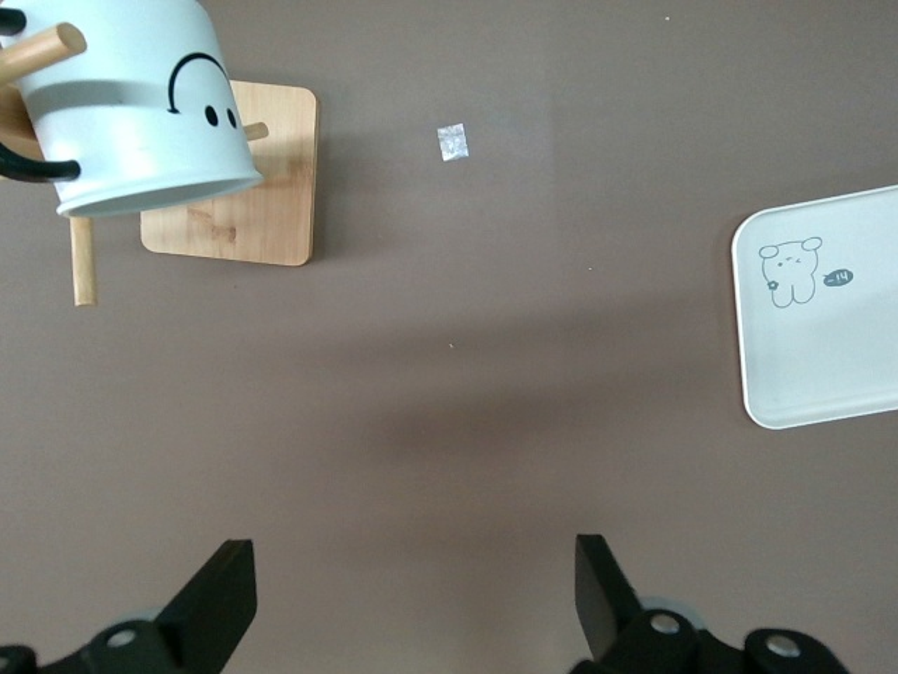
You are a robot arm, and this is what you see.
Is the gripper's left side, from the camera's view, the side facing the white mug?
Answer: Yes.
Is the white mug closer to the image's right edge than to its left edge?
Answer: No.
